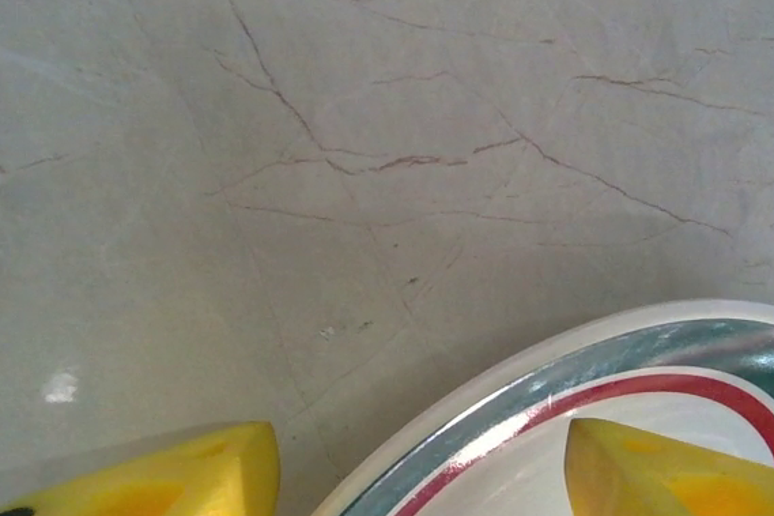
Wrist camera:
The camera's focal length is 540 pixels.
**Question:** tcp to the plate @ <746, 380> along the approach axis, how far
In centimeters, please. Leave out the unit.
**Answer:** 2.4

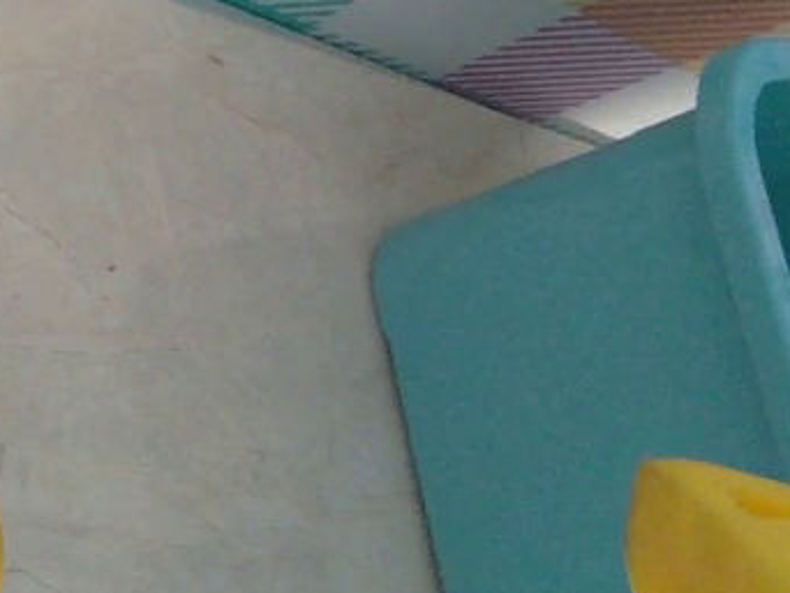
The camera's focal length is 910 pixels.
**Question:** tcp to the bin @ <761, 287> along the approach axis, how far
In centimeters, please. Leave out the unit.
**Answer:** 14.3

